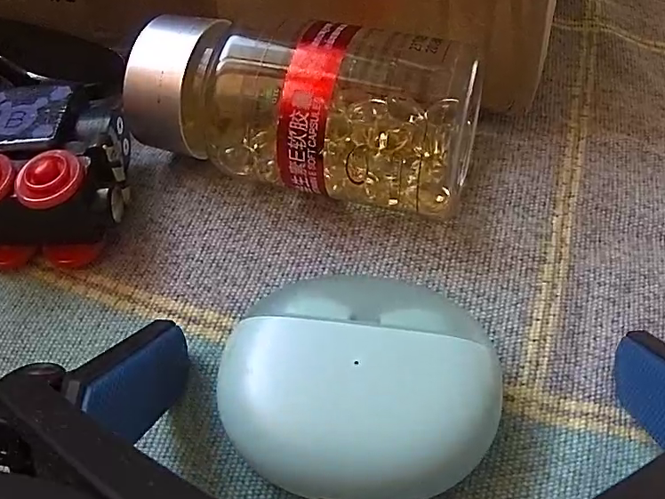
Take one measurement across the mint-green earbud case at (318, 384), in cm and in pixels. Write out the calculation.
Real span ≈ 5.9 cm
Edges: (217, 370), (502, 411)
Span in pixels = √((502 − 217)² + (411 − 370)²) = 288 px
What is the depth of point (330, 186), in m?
0.164
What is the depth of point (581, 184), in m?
0.190
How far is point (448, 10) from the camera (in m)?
0.173
